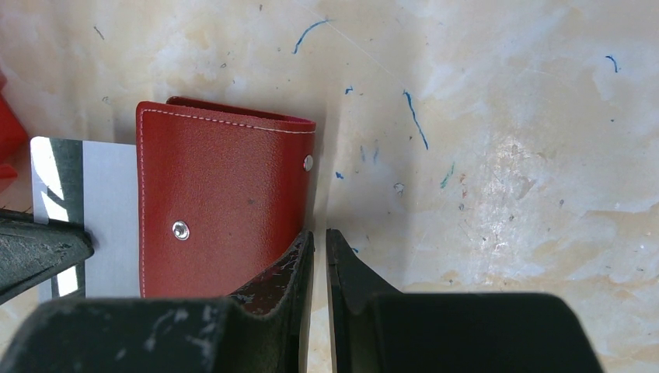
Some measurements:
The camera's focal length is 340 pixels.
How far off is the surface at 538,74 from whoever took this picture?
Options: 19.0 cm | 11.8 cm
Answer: 11.8 cm
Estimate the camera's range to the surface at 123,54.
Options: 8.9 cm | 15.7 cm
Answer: 15.7 cm
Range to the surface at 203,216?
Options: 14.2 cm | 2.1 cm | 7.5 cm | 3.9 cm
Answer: 14.2 cm
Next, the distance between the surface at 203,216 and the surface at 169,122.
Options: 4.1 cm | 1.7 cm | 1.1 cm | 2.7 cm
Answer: 4.1 cm
